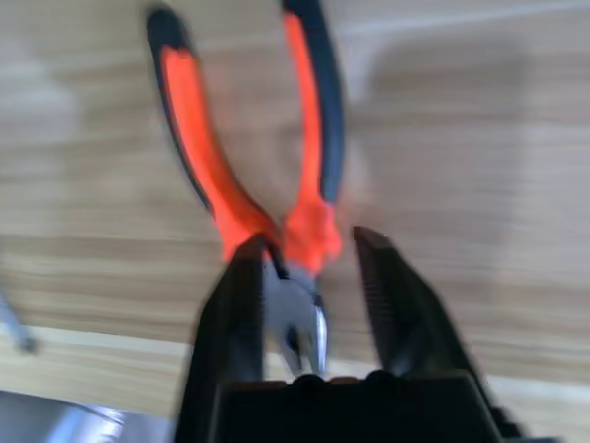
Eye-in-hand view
### what depth is the pliers at (311, 226) at
Answer in cm.
13.4

### What's the range from the camera to the surface at (160, 68)? Answer in cm.
14.6

### Judging from the image, how far is the pliers at (311, 226) from the surface at (159, 125)? Answer in cm.
8.3

### Depth to the surface at (256, 359), please. Answer in cm.
9.1

### What's the depth to the surface at (355, 195)? Answer in cm.
14.8

